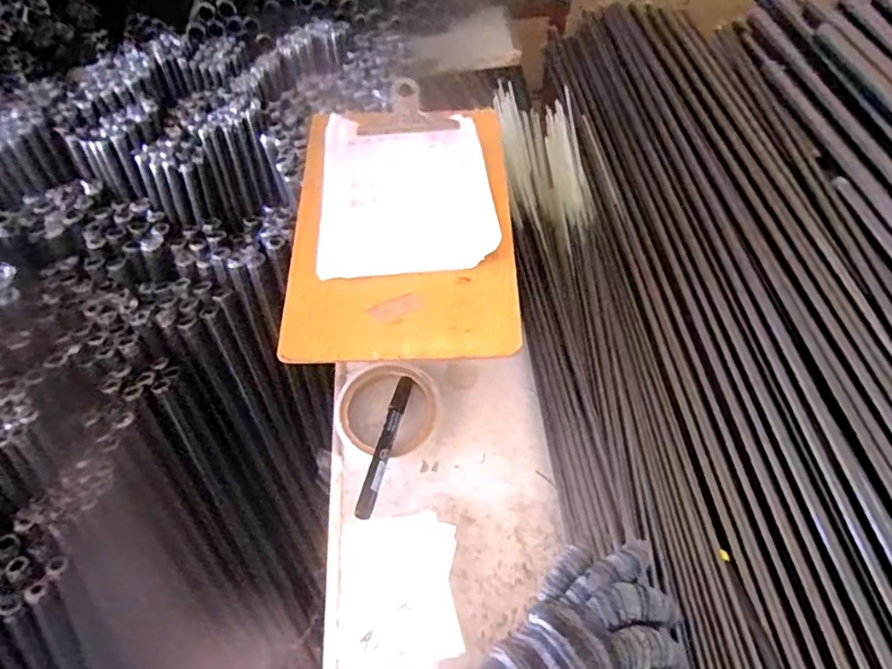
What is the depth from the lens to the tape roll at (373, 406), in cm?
52.8
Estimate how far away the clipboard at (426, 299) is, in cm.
51.2
